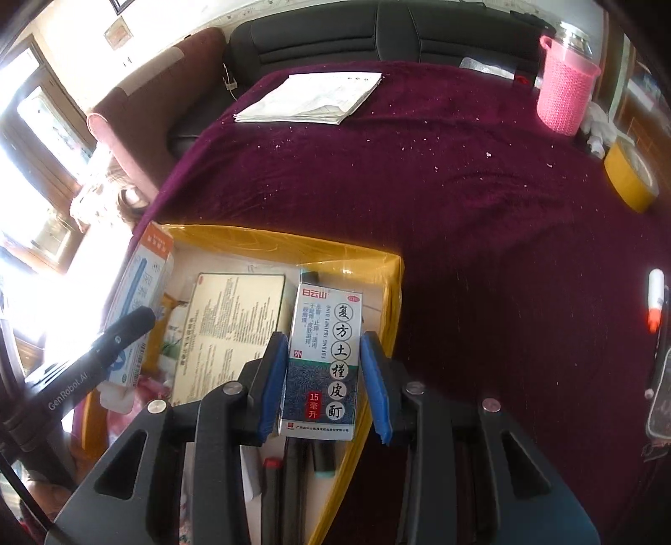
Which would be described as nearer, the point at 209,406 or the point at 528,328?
the point at 209,406

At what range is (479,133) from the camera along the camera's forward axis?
231 mm

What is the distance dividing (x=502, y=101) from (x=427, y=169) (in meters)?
0.234

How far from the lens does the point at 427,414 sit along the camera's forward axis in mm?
65

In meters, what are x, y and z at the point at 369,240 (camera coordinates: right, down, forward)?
(0.037, -0.028, 0.202)

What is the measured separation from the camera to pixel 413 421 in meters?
0.067

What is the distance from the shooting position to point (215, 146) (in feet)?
1.027

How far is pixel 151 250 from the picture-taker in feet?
0.573

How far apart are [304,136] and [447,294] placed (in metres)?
0.244

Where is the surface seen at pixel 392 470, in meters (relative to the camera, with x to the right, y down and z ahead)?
(0.045, 0.125, 0.127)

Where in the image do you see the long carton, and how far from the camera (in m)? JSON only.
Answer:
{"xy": [143, 289], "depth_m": 0.166}

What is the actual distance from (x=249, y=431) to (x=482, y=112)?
15.76 inches

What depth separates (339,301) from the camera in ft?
0.422

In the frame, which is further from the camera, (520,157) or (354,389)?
(520,157)

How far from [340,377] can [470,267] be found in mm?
131

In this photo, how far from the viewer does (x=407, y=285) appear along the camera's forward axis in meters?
0.179

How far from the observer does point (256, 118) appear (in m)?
0.323

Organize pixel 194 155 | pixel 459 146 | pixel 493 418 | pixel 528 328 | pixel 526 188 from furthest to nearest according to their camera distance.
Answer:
pixel 194 155, pixel 459 146, pixel 526 188, pixel 528 328, pixel 493 418
